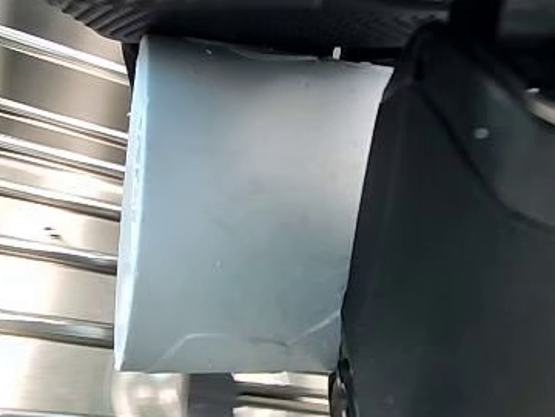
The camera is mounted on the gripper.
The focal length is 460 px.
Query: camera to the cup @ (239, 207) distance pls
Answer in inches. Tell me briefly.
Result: The cup @ (239, 207) has a depth from the camera of 3.0 in.
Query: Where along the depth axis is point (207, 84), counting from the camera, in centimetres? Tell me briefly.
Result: Seen from the camera, point (207, 84) lies at a depth of 7.5 cm.
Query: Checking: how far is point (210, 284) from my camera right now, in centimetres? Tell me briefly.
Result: The z-distance from the camera to point (210, 284) is 7.7 cm.
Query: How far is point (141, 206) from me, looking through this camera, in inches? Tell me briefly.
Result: Point (141, 206) lies at roughly 3.0 in from the camera.
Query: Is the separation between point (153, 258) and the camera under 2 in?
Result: no
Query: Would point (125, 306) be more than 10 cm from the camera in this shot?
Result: no
